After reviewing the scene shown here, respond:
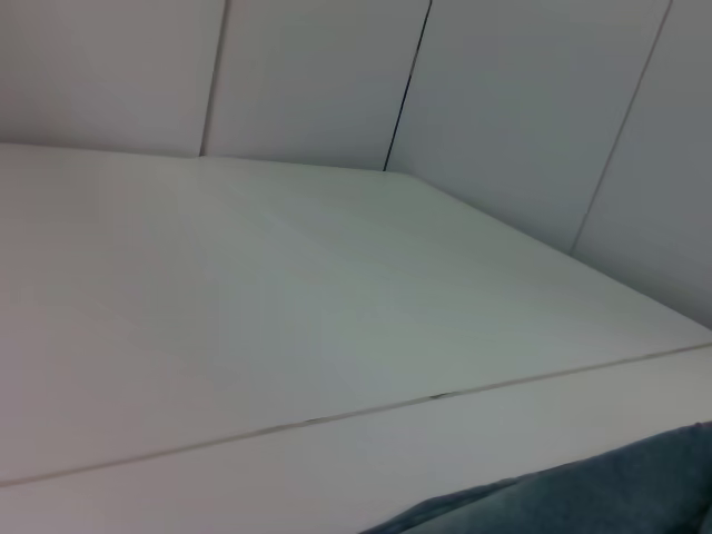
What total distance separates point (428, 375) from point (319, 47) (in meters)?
0.610

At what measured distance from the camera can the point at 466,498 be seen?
0.382 meters

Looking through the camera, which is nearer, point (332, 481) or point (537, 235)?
point (332, 481)

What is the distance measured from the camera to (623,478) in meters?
0.401

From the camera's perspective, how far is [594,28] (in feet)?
2.913

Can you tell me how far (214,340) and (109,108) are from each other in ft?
1.545

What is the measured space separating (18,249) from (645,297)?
26.85 inches

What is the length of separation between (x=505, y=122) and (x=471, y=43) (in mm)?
138

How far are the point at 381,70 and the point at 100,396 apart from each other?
2.567ft

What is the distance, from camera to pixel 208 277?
57.1 cm

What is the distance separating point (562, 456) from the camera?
449mm

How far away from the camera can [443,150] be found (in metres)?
1.085

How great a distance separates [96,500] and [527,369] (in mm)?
357

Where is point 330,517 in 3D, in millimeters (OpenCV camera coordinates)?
(-9, 125, 343)

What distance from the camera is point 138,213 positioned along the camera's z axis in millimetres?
671

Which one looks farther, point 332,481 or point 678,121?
point 678,121

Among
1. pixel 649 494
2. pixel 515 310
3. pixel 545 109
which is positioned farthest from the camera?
pixel 545 109

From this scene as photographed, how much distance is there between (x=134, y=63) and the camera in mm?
819

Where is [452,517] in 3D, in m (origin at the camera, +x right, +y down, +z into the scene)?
(0.053, 0.128, 0.354)

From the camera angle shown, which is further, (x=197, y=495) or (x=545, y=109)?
(x=545, y=109)

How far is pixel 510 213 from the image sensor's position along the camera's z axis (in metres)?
1.000

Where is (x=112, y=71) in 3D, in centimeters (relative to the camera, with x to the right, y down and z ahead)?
(-27.9, -23.5, 80.9)

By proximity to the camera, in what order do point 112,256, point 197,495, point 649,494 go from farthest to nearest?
point 112,256
point 649,494
point 197,495
